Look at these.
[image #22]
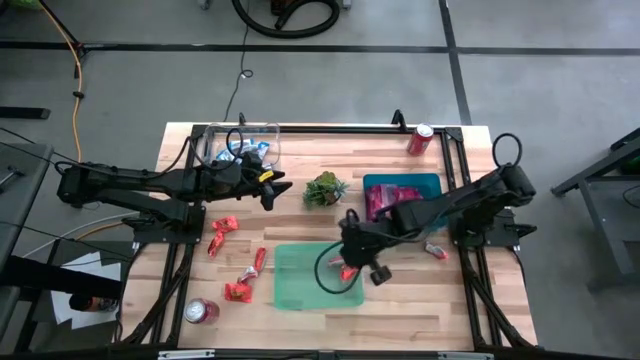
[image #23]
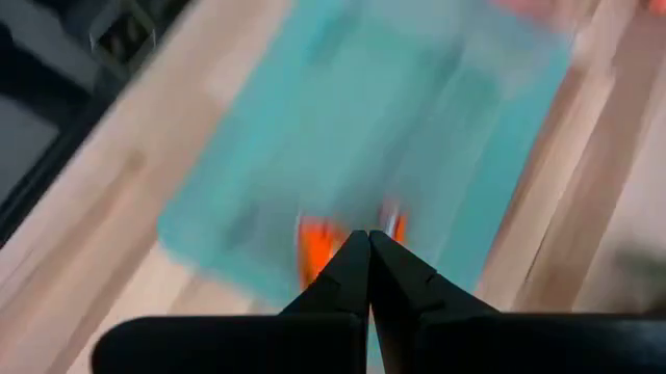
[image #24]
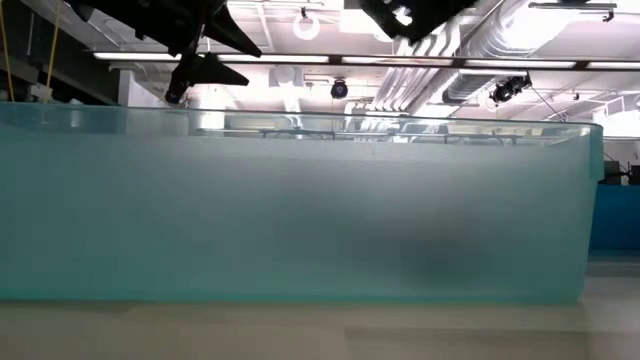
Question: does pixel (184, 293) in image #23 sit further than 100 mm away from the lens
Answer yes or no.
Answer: Yes.

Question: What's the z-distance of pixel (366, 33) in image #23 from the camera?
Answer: Somewhere near 301 mm.

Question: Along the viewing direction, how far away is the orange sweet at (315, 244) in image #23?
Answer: That's 256 mm.

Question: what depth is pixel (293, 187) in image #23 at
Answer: Roughly 273 mm.

